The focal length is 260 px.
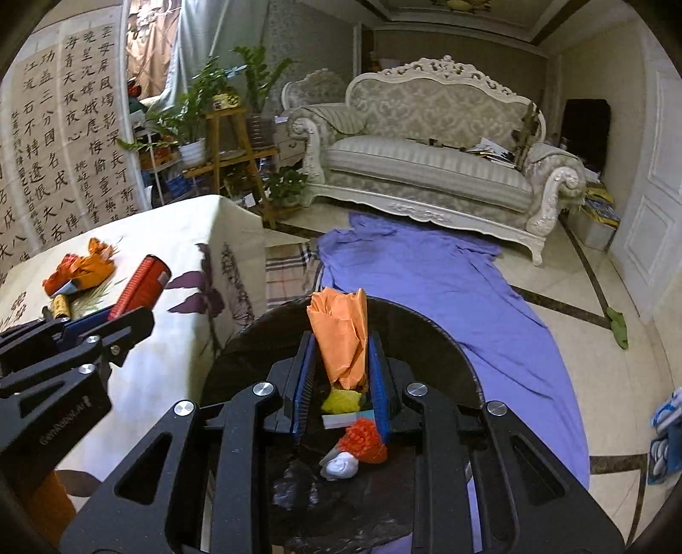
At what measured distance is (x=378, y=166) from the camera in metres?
1.416

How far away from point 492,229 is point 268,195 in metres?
1.355

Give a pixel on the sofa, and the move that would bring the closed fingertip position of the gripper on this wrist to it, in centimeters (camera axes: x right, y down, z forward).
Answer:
(426, 162), offset (46.4, -65.3, 116.9)

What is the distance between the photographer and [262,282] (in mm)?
573

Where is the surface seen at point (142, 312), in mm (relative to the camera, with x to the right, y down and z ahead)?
(-107, 20, 110)

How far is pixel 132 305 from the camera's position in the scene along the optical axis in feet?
0.372

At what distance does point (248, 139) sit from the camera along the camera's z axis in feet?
4.048

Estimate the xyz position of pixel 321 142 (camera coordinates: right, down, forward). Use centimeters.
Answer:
(-13.1, -83.2, 151.0)

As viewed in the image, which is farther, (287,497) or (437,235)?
(437,235)

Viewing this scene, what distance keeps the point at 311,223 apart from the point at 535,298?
1.363m

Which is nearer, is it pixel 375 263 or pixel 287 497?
pixel 287 497

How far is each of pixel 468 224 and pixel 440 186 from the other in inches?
10.99

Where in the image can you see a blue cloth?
(426,273)

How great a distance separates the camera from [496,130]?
1.454m

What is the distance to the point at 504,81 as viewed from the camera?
284.3 cm

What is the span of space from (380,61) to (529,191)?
15.527ft

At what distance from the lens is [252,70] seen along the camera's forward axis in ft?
3.305

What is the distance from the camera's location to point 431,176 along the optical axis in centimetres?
131.2

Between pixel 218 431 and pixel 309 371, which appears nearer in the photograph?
pixel 218 431
